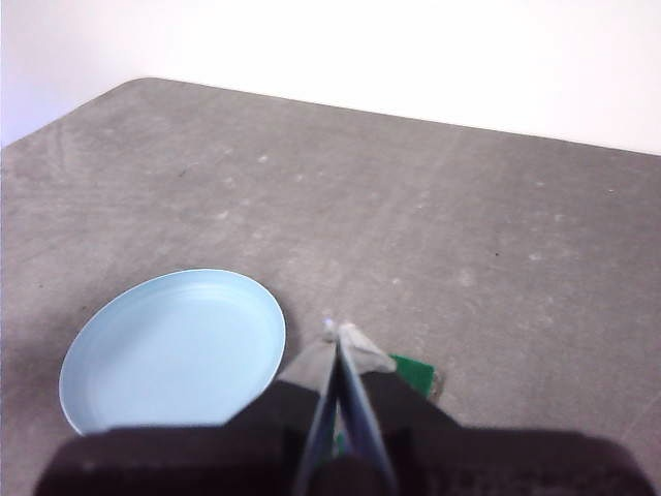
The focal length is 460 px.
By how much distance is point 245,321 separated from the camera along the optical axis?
1.538 ft

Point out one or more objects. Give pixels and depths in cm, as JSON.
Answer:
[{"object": "plate", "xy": [177, 348], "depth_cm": 45.1}, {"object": "sponge", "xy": [415, 374], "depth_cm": 38.8}]

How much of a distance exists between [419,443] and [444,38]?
2.435 feet

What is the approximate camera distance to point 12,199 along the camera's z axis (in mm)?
673

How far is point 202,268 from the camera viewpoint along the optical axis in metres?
0.547

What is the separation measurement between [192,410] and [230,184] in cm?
35.8

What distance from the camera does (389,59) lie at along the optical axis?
75.7cm

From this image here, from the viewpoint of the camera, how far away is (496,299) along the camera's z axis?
0.484 metres

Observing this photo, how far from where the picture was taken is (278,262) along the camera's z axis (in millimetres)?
546

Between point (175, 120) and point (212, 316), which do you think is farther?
point (175, 120)

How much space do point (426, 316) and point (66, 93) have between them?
1.000 metres

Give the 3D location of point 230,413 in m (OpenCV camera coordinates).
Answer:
(-0.092, 0.142, 0.397)

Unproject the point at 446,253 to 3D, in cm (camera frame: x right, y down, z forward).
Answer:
(12.5, 0.8, 54.0)

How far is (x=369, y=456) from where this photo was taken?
0.085m

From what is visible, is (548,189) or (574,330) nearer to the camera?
(574,330)

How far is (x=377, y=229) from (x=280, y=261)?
12.7cm

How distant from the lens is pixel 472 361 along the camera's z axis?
430mm
